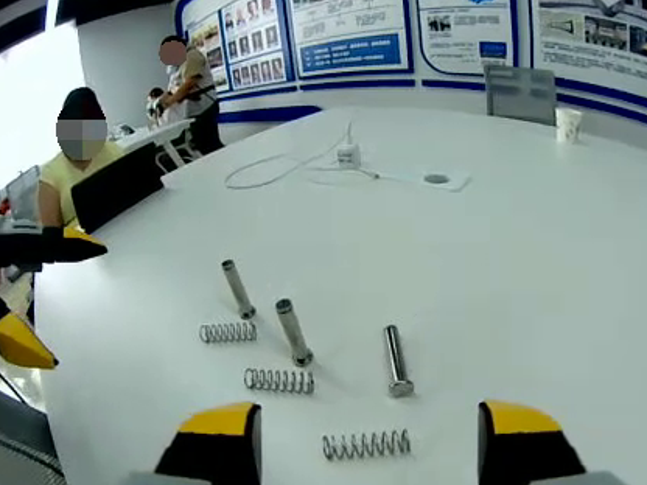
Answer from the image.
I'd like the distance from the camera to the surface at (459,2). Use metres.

Its depth is about 1.558 metres.

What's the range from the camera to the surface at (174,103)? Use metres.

The camera is 2.171 metres from the surface at (174,103).

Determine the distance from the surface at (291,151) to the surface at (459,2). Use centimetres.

Close to 181.0 centimetres.

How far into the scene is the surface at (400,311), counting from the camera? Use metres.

Estimated at 0.266 metres.

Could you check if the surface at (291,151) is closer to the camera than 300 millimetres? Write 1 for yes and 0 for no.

0

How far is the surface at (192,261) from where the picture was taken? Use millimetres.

399 millimetres from the camera.

